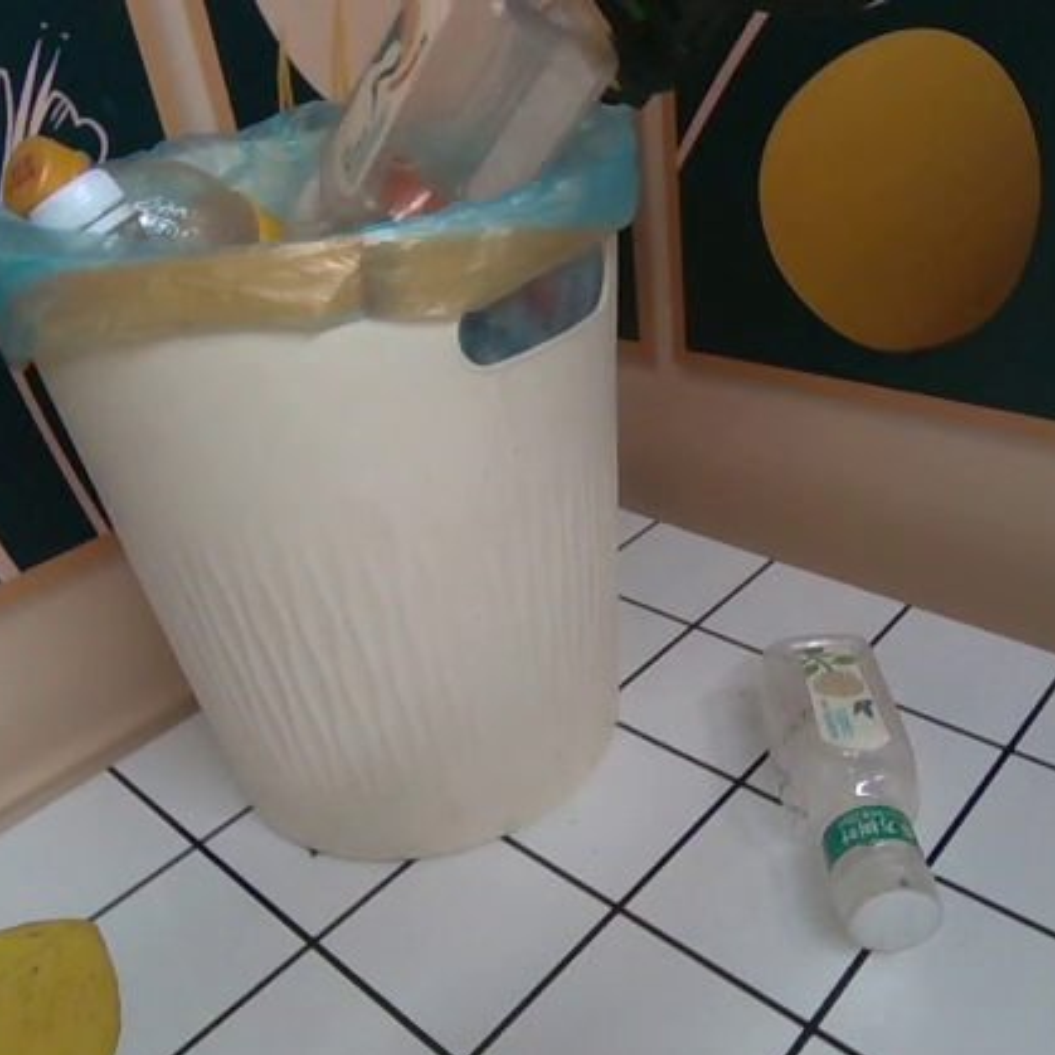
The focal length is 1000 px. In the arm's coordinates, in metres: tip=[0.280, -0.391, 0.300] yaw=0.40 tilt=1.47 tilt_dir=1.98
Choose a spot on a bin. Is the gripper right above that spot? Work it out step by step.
Bin: at (366, 517)
Spot straight below the gripper: below the picture
Offset right in the picture ≈ -0.088 m
Offset up in the picture ≈ 0.266 m
Picture right, in the arm's axes = (cos(yaw), sin(yaw)) = (cos(0.40), sin(0.40)) = (0.921, 0.389)
Picture up, in the arm's axes = (-sin(yaw), cos(yaw)) = (-0.389, 0.921)
Move = offset right × picture right + offset up × picture up = -0.088 × (0.921, 0.389) + 0.266 × (-0.389, 0.921) = (-0.185, 0.211) m
Target = tip + move = (0.280, -0.391) + (-0.185, 0.211) = (0.095, -0.180) m
Distance to move = √((-0.185)² + 0.211²) = 0.281 m
Lined up (within 0.02 m)? 0.281 ≥ 0.02, so no
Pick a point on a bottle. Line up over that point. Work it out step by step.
Bottle: at (837, 736)
Spot straight below the gripper: below the picture
Offset right in the picture ≈ 0.096 m
Offset up in the picture ≈ 0.294 m
Picture right, in the arm's axes = (cos(yaw), sin(yaw)) = (cos(0.40), sin(0.40)) = (0.921, 0.389)
Picture up, in the arm's axes = (-sin(yaw), cos(yaw)) = (-0.389, 0.921)
Move = offset right × picture right + offset up × picture up = 0.096 × (0.921, 0.389) + 0.294 × (-0.389, 0.921) = (-0.026, 0.308) m
Target = tip + move = (0.280, -0.391) + (-0.026, 0.308) = (0.254, -0.083) m
Distance to move = √((-0.026)² + 0.308²) = 0.309 m
Lined up to begin with (within 0.02 m)? 0.309 ≥ 0.02, so no
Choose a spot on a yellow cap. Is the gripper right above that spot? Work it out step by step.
Yellow cap: at (41, 164)
Spot straight below the gripper: below the picture
Offset right in the picture ≈ -0.189 m
Offset up in the picture ≈ 0.312 m
Picture right, in the arm's axes = (cos(yaw), sin(yaw)) = (cos(0.40), sin(0.40)) = (0.921, 0.389)
Picture up, in the arm's axes = (-sin(yaw), cos(yaw)) = (-0.389, 0.921)
Move = offset right × picture right + offset up × picture up = -0.189 × (0.921, 0.389) + 0.312 × (-0.389, 0.921) = (-0.295, 0.214) m
Target = tip + move = (0.280, -0.391) + (-0.295, 0.214) = (-0.015, -0.177) m
Distance to move = √((-0.295)² + 0.214²) = 0.364 m
Lined up (within 0.02 m)? 0.364 ≥ 0.02, so no
